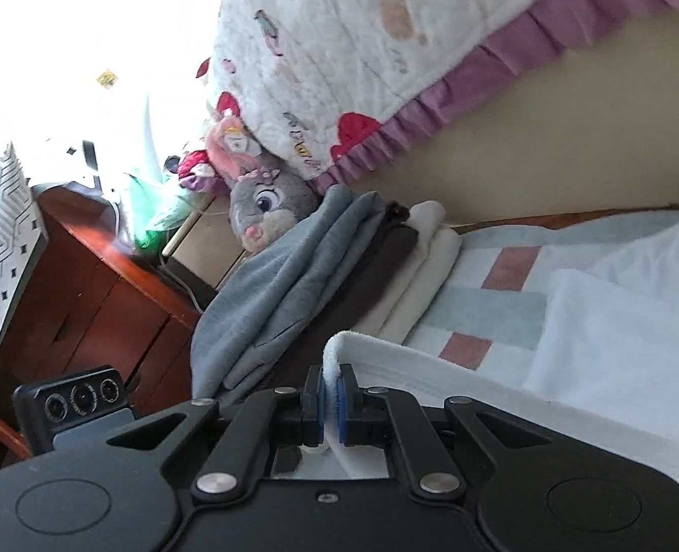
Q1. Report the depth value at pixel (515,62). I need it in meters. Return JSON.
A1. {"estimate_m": 0.244}

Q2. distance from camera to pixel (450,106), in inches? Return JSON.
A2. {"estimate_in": 13.1}

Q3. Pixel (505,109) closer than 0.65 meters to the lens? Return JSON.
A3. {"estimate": true}

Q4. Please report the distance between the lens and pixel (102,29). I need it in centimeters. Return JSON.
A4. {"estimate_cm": 89.6}

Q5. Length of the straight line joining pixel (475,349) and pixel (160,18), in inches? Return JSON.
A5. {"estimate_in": 44.8}

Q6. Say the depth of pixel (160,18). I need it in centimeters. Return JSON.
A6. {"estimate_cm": 80.4}

